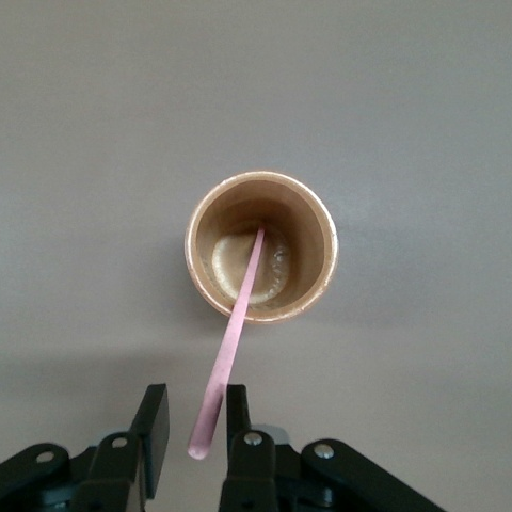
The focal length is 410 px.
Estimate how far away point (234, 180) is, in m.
0.211
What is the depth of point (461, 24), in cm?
34.3
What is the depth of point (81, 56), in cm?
35.0
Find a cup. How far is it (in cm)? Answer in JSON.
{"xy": [300, 250], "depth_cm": 26.3}
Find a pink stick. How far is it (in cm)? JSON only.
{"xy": [205, 426], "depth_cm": 15.6}
